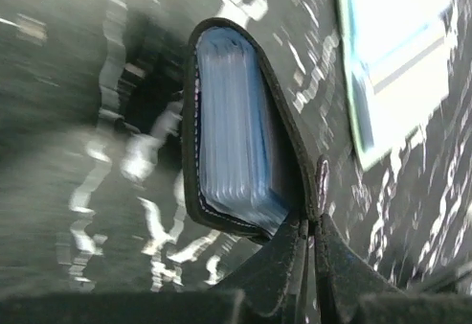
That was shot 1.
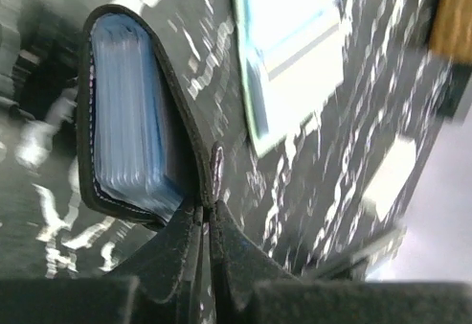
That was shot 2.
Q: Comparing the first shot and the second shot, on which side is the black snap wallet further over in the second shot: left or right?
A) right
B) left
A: B) left
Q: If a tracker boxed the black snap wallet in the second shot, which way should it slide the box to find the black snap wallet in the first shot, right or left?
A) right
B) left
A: A) right
